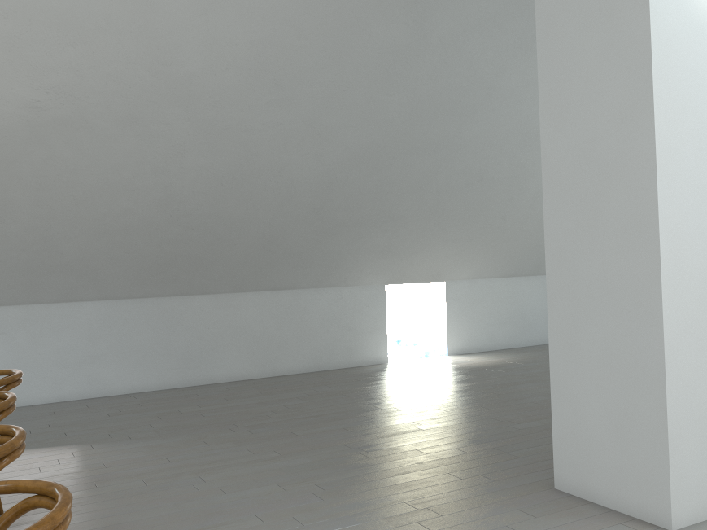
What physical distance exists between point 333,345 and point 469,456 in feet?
12.4

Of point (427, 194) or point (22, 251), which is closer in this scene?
point (22, 251)

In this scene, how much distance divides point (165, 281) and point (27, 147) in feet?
7.01

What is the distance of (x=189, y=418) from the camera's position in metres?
5.77

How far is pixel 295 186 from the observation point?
6.41m

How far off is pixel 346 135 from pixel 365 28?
109 centimetres

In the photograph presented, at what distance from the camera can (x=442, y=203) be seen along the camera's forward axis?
7.37 metres

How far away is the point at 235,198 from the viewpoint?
20.6 ft

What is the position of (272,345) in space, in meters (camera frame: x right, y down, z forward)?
(-0.85, 0.85, 7.69)

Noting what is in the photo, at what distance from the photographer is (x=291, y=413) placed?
229 inches

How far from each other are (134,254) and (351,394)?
230 centimetres

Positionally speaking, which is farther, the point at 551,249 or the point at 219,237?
the point at 219,237

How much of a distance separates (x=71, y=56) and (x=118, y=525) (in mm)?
2914

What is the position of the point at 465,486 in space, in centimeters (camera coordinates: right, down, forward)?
(59, 116, 380)

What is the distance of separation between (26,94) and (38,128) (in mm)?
306

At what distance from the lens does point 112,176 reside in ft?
18.4

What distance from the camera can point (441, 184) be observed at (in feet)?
23.2

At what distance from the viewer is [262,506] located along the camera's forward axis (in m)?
3.62

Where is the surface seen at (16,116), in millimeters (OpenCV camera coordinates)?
(-2272, -1005, 4877)

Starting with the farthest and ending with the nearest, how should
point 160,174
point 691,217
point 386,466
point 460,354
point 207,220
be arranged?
point 460,354
point 207,220
point 160,174
point 386,466
point 691,217

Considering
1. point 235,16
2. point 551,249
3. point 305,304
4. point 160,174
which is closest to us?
point 551,249

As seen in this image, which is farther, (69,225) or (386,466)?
(69,225)

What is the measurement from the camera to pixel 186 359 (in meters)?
7.26
